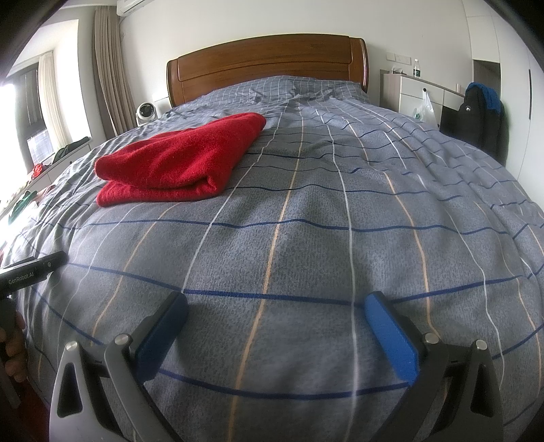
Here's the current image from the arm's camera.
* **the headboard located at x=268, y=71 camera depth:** 130 centimeters
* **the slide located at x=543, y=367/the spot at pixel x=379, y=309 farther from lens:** not found
